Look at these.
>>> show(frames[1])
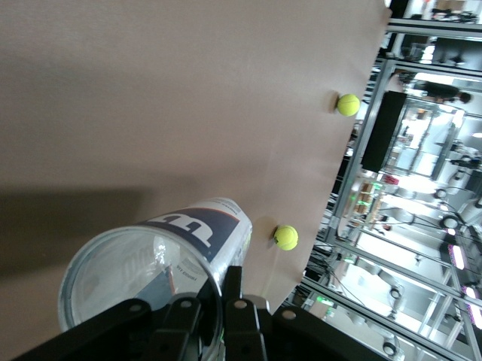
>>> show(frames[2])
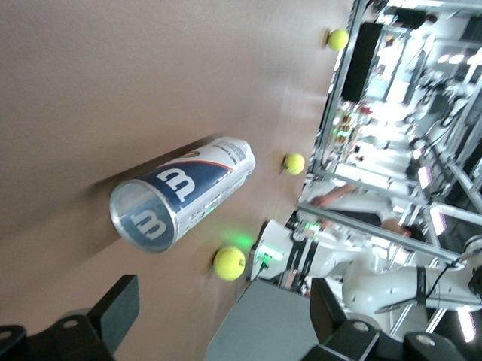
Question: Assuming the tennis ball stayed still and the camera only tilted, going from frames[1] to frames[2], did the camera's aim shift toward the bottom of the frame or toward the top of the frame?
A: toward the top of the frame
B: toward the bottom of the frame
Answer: B

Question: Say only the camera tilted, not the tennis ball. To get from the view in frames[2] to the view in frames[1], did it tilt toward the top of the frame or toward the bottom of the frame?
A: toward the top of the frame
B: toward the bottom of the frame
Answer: A

